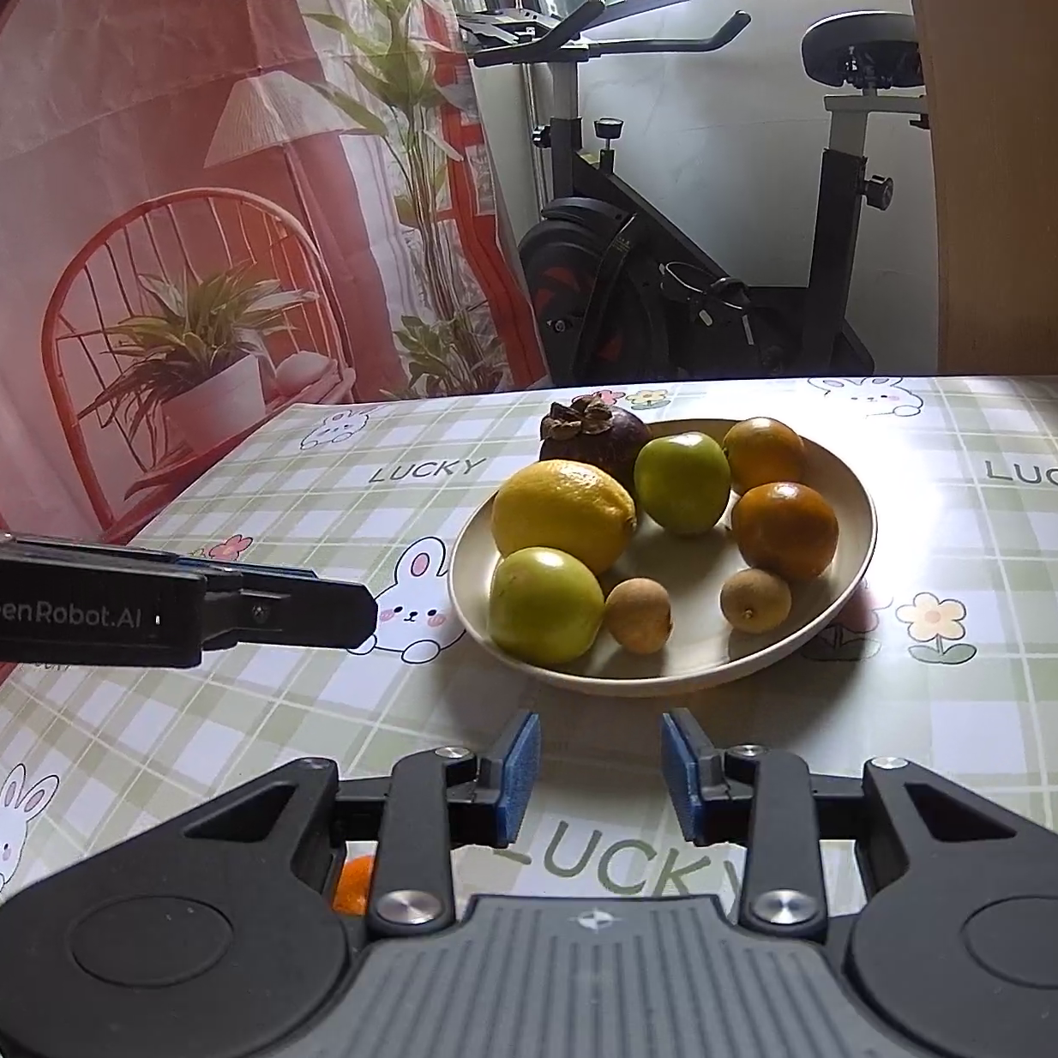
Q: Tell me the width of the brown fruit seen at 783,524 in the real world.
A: approx. 4.3 cm
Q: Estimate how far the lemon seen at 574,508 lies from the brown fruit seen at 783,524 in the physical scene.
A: approx. 8.3 cm
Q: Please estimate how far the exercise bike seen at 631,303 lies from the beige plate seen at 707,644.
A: approx. 102.9 cm
